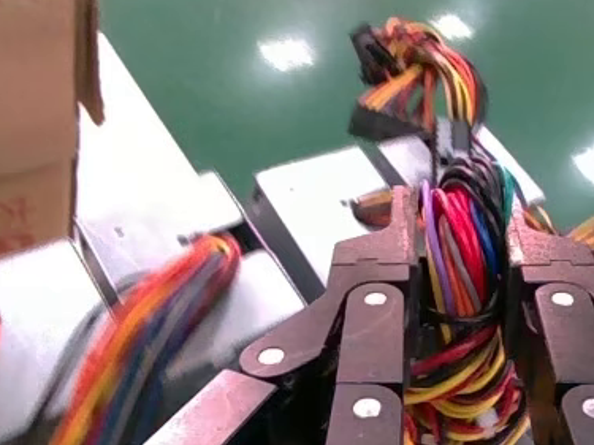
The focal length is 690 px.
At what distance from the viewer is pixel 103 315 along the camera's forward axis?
0.272 m

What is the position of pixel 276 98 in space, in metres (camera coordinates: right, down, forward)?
(-0.050, -0.350, 1.983)

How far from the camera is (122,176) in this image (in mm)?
667

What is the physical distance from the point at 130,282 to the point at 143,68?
5.649 ft

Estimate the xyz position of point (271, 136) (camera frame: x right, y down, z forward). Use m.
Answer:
(-0.060, -0.231, 1.892)

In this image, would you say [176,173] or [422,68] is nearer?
[422,68]

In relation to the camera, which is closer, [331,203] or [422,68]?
[331,203]

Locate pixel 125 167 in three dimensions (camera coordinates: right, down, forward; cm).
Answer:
(-15.4, -5.2, 67.3)

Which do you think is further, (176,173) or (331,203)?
(176,173)

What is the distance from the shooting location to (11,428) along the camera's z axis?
24.0 centimetres

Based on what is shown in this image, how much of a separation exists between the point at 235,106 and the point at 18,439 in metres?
1.724

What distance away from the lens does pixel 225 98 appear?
75.91 inches

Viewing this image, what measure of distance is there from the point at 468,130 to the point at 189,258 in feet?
0.565

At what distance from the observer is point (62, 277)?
0.910 ft

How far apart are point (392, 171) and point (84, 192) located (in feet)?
1.226

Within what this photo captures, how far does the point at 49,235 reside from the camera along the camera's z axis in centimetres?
56.8

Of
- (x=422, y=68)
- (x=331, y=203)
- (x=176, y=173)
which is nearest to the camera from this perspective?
(x=331, y=203)

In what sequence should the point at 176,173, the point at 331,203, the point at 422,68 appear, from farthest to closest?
the point at 176,173, the point at 422,68, the point at 331,203

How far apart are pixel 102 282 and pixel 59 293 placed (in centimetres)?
1.8

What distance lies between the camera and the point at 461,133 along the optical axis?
0.359m

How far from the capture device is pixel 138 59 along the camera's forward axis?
6.340ft

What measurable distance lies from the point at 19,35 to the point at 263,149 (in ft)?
4.761

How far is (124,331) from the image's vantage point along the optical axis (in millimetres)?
244
